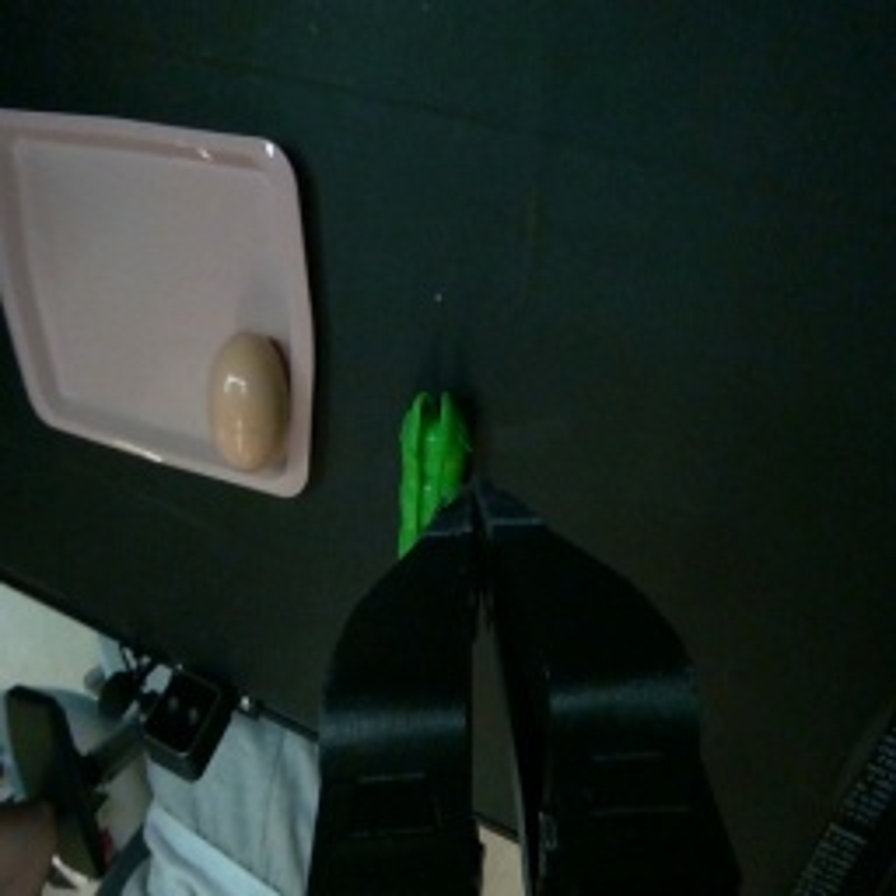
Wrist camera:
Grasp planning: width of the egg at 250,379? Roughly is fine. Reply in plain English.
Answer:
About 4 centimeters, judging by the image.
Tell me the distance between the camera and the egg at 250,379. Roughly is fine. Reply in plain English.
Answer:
30 centimeters, roughly.
